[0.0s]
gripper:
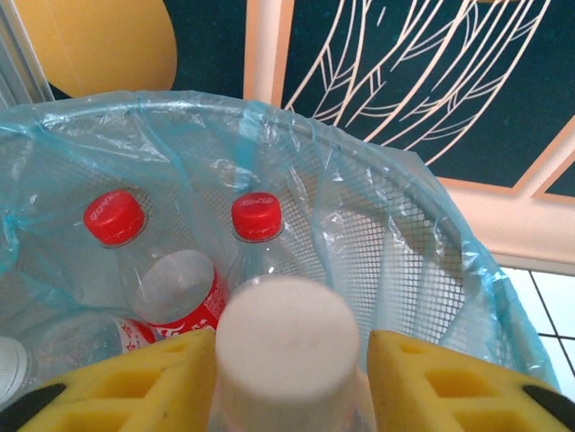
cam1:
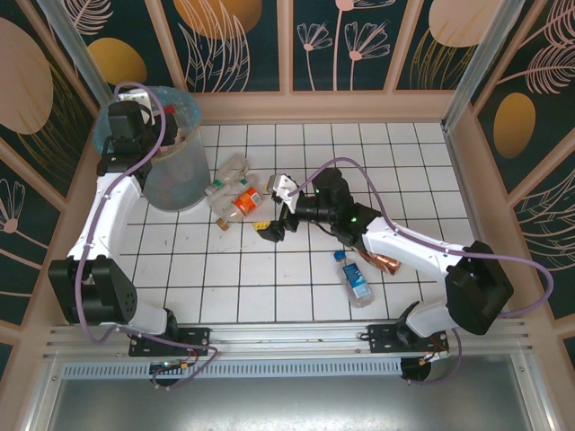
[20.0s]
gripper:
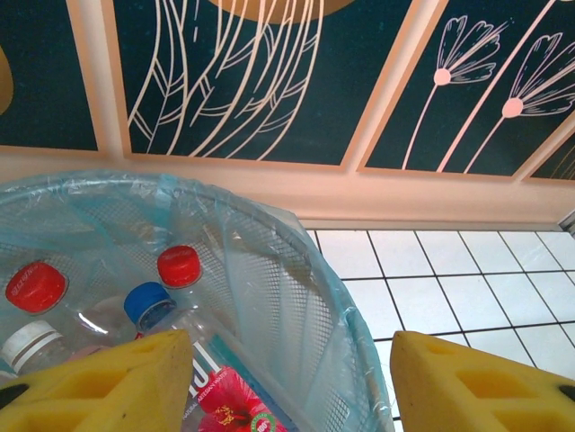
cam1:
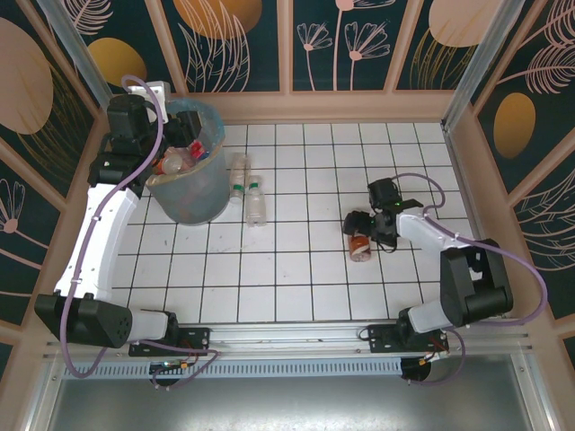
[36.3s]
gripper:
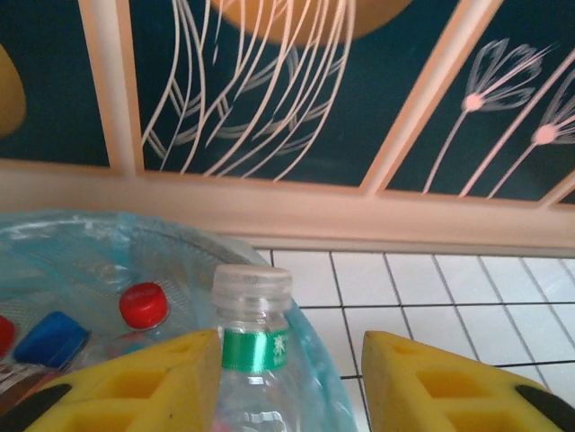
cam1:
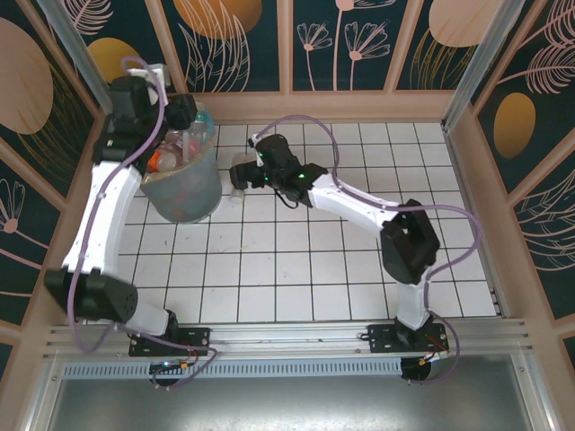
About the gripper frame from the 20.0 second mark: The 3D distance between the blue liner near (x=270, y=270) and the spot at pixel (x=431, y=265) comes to 46 cm.
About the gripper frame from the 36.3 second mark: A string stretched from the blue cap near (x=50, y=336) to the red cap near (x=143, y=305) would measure 6 cm.
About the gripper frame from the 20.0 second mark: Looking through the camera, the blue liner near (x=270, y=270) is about 25 cm away.
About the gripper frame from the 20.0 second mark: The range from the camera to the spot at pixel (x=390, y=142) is 54 cm.
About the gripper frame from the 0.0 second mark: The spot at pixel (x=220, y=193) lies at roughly 23 cm from the camera.
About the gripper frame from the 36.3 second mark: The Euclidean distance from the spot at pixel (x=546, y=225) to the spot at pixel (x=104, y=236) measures 79 cm.
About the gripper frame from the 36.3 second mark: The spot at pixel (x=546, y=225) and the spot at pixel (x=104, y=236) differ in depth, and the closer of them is the spot at pixel (x=104, y=236).
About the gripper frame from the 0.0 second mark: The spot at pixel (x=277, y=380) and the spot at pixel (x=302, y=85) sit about 34 cm from each other.
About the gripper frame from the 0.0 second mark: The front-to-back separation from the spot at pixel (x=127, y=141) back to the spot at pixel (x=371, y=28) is 13 cm.
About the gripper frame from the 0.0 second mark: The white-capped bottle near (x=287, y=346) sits 8 cm from the camera.
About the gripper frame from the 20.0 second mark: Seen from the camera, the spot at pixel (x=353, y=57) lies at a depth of 43 cm.
